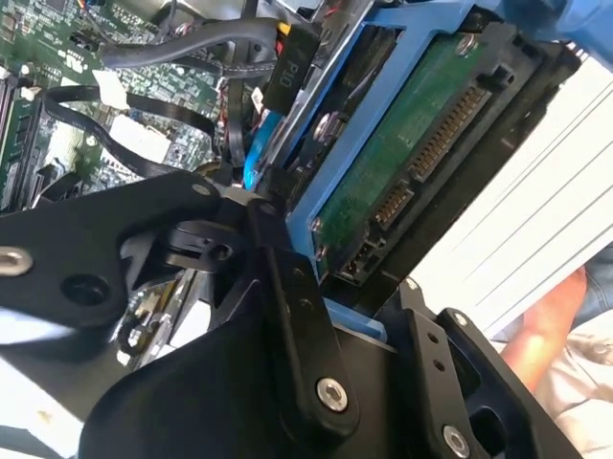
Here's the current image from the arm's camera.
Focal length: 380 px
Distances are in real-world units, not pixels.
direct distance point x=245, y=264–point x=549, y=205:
368 millimeters
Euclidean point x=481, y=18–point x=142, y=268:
101 millimeters
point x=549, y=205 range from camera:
370 millimeters
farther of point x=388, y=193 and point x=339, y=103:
point x=339, y=103
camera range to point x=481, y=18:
91 millimeters
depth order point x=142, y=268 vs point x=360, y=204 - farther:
point x=360, y=204
